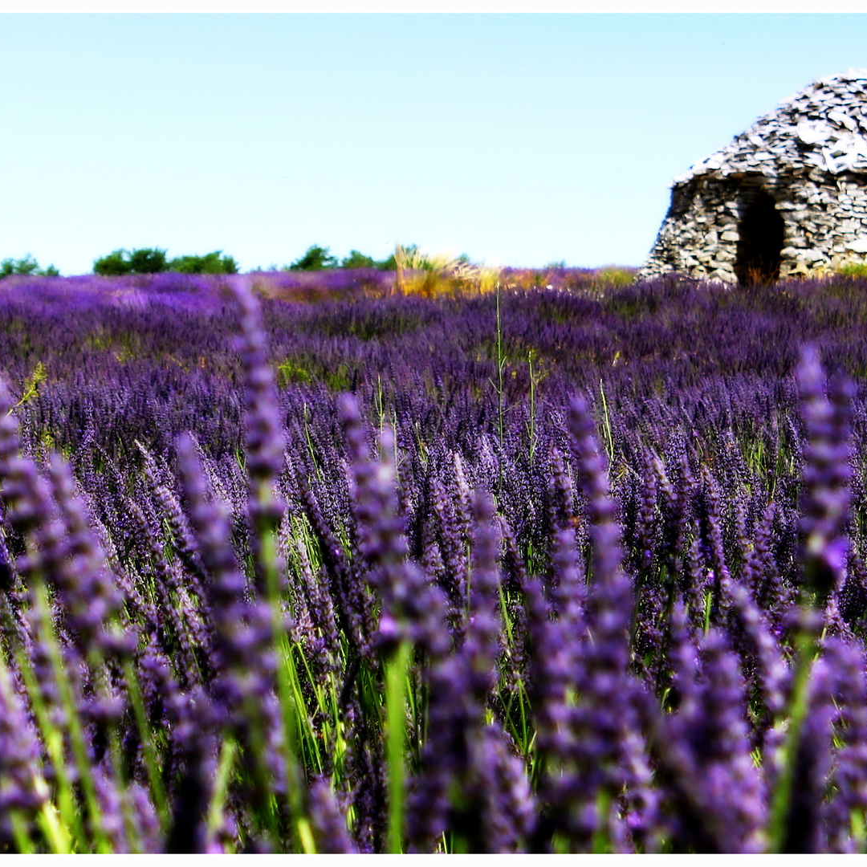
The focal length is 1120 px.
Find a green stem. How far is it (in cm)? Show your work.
Location: (792, 734)
Edges: (774, 851), (806, 619)
Span in pixels = √((806 - 774)² + (851 - 619)²) = 234 px
Physical span ≈ 7.2 cm
Distance from the camera = focal length × physical span / span in pixels = 1120 × 7.2 / 234 = 34.5 cm
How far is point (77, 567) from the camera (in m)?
0.398
